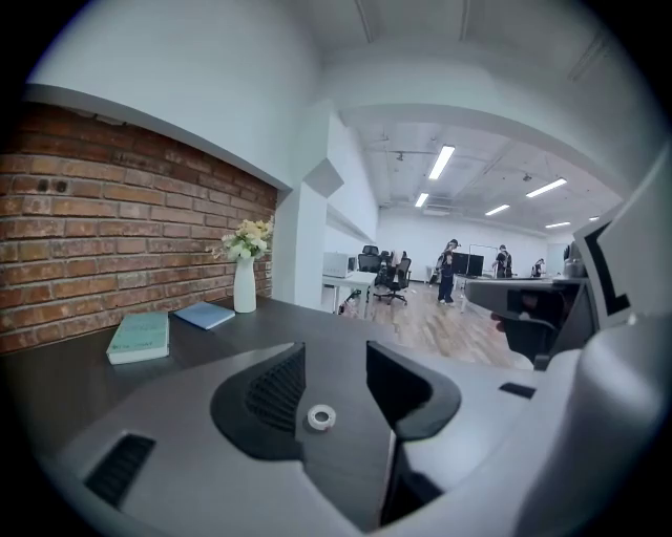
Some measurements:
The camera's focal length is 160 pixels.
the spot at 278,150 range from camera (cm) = 68
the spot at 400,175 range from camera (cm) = 350
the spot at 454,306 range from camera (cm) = 298
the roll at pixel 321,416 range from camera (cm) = 20
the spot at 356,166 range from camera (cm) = 215
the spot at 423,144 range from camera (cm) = 204
